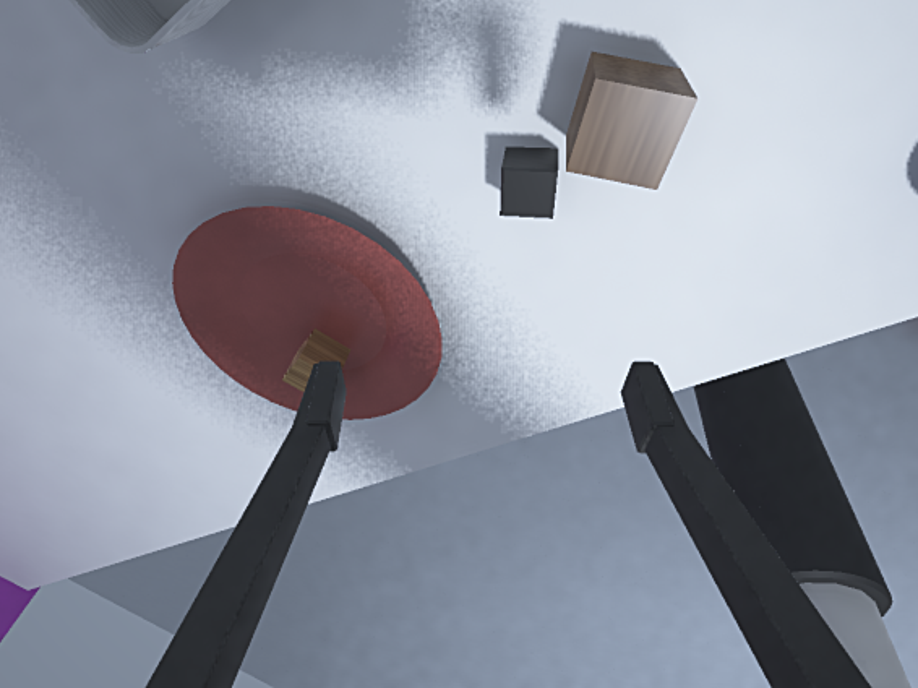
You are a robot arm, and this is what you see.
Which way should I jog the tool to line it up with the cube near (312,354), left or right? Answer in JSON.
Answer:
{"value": "left"}
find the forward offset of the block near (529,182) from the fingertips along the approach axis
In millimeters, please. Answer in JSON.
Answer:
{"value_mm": 105}
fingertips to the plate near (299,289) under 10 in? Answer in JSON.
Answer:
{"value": true}
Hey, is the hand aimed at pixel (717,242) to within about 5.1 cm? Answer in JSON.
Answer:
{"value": false}
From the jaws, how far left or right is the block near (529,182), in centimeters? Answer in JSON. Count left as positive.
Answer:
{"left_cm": -2.5}
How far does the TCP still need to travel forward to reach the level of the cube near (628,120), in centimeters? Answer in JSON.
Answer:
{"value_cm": 9.2}
